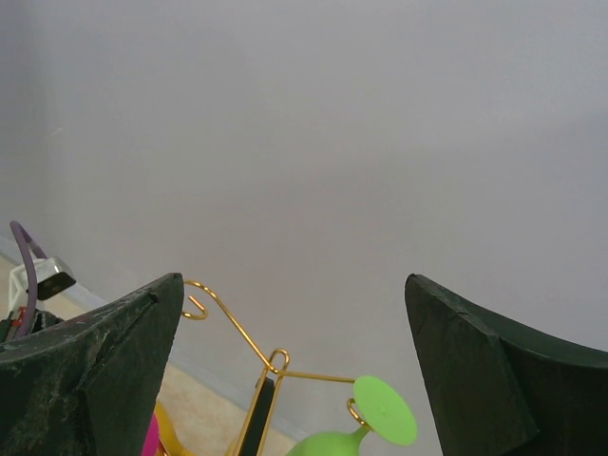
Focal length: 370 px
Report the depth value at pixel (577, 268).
Close to 0.469 m.

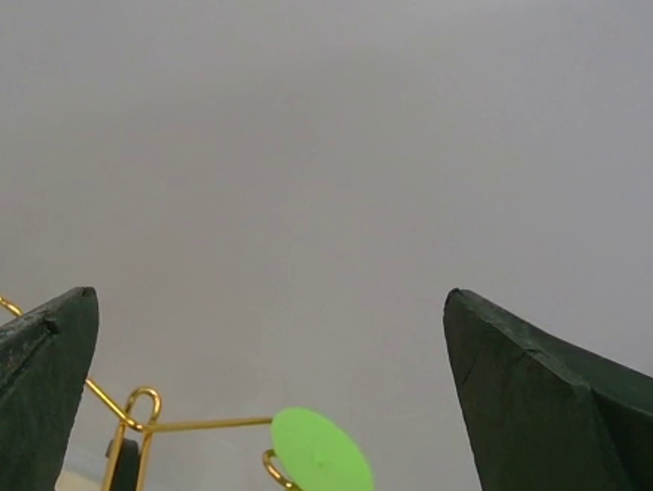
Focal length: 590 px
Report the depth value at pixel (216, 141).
Close to 0.487 m.

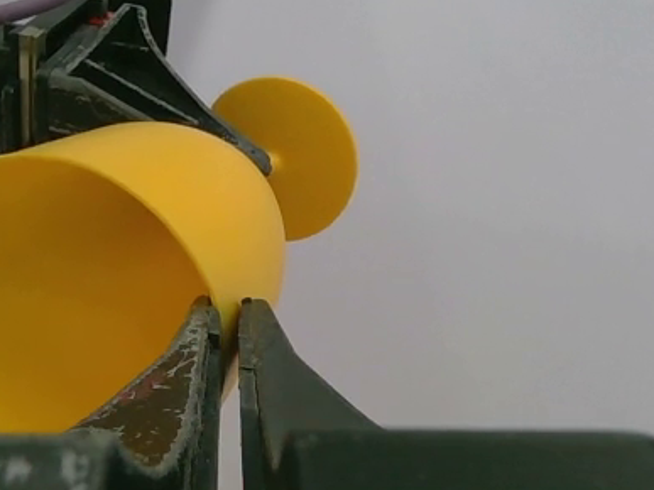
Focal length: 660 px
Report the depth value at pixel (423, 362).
Close to 0.598 m.

